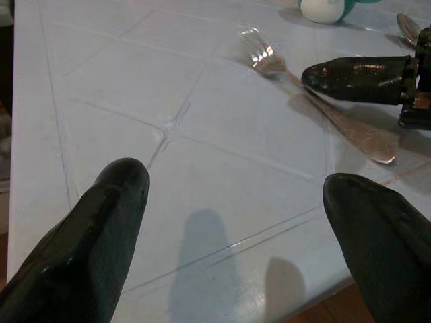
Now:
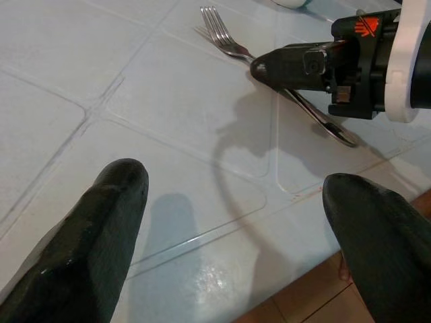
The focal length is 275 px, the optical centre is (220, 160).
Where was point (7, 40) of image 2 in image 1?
[99, 84]
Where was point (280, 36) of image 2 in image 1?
[321, 51]
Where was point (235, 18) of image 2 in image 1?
[276, 40]
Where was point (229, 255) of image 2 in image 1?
[301, 244]
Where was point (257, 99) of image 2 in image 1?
[307, 109]
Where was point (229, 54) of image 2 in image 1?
[276, 72]
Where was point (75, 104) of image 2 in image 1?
[155, 128]
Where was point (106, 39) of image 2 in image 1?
[171, 73]
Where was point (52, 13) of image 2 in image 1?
[127, 59]
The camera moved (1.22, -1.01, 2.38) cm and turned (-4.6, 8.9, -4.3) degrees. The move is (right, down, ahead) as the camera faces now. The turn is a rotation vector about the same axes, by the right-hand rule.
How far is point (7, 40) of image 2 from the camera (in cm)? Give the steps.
In image 1: (99, 84)
Lens distortion: small
Without the rotation = (99, 84) rotated by (4.6, -8.9, 4.3) degrees = (47, 40)
Parallax in x = 47 - 7 = 40 px
Pixels from centre = 47 - 220 = -173 px
Depth = (focal length × move right - pixels from centre × move ahead) / parallax = (275 × 1.22 - (-173) × 2.38) / 40 = (335.5 - (-411.74)) / 40 = 747.24 / 40 = 18.7 cm
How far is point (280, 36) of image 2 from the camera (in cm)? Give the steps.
In image 1: (321, 51)
Lens distortion: small
Without the rotation = (321, 51) rotated by (4.6, -8.9, 4.3) degrees = (286, 37)
Parallax in x = 286 - 280 = 6 px, too small to triangulate
Estimated depth ≈ 29.4 cm
